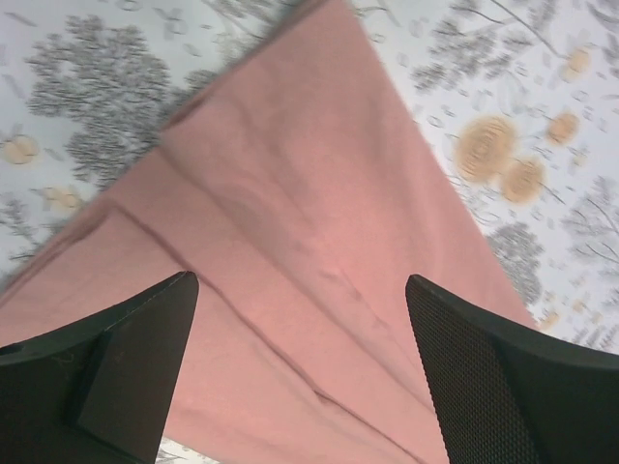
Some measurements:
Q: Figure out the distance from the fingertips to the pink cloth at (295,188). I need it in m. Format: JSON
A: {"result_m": 0.074}
